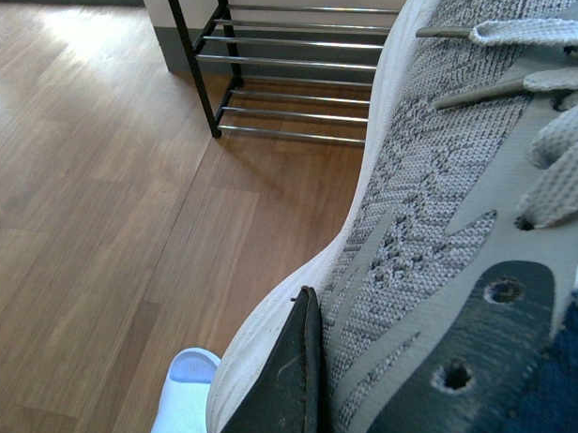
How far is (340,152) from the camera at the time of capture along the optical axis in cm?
77.8

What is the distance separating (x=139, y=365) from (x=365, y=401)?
0.613 meters

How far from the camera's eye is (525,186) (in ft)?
0.216

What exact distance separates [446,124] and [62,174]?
91.7 centimetres

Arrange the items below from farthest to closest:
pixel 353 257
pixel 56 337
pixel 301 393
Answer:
pixel 56 337, pixel 353 257, pixel 301 393

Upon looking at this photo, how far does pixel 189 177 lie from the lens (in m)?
0.782

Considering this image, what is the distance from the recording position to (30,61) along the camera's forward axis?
1.107 m

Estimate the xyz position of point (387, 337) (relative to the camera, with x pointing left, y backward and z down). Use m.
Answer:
(-0.018, -0.068, 0.022)

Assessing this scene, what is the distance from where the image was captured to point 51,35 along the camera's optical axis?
3.896ft

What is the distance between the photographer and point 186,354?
476 mm

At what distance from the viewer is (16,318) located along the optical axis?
2.117ft

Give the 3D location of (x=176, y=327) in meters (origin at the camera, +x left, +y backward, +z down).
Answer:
(0.184, -0.611, 0.183)

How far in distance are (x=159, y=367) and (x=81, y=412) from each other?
12.8cm

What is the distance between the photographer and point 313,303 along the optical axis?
0.089 m

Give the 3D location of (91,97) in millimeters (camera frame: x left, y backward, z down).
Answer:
(521, -977, -313)

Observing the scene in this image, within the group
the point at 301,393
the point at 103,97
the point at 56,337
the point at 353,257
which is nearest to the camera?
the point at 301,393

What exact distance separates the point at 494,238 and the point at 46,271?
799 millimetres

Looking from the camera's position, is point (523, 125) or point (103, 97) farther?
point (103, 97)

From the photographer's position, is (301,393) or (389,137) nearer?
(301,393)

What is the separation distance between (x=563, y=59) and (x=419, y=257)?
0.051m

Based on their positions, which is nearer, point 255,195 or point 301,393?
point 301,393

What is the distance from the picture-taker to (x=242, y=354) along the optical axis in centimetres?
11.7

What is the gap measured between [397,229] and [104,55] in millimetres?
1255
